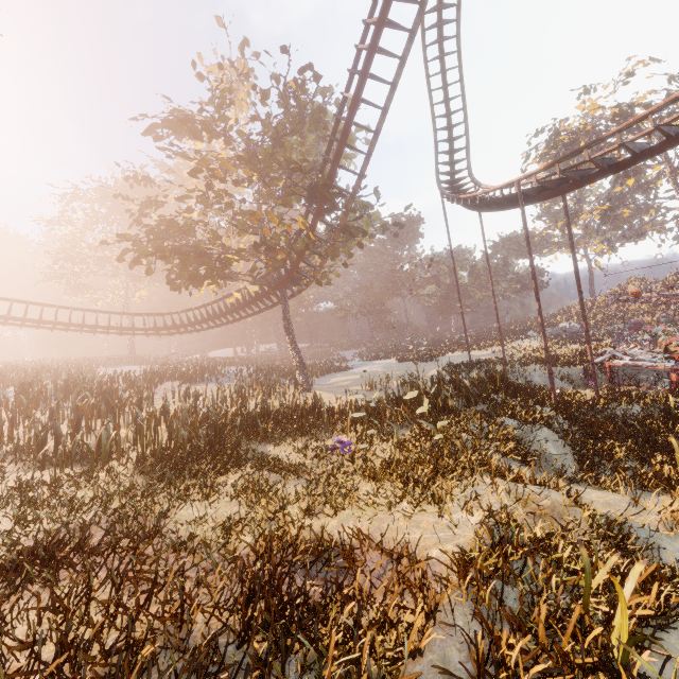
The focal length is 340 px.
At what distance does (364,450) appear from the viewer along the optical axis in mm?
10375

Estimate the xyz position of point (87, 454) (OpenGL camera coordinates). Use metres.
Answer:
(-6.50, -2.97, -8.76)

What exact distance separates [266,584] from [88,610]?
197 centimetres

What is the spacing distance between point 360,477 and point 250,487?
265cm

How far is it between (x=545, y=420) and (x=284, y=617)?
9871 millimetres

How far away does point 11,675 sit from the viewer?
9.41 feet

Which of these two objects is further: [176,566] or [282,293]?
[282,293]

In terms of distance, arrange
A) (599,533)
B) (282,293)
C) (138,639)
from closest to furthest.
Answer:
(138,639) → (599,533) → (282,293)

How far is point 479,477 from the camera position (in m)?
6.86

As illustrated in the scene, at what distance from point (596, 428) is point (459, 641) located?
1094 cm

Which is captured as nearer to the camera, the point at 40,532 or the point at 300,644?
the point at 300,644

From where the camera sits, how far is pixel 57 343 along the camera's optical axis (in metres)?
60.4

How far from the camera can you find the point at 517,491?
20.8ft

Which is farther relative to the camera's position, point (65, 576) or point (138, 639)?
point (65, 576)

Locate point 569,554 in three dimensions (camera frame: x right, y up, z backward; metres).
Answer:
(3.15, -2.94, -4.65)

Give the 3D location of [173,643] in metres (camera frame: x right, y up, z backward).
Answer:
(-1.65, -3.02, -3.37)

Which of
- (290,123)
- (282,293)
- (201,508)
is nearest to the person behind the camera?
(201,508)

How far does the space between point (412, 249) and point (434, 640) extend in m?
75.3

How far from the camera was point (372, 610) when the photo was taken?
3.94 metres

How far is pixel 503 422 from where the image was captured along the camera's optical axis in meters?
9.72

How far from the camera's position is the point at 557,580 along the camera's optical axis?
406 cm

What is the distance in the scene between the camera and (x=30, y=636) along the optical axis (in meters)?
3.45

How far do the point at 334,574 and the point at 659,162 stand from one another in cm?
5267
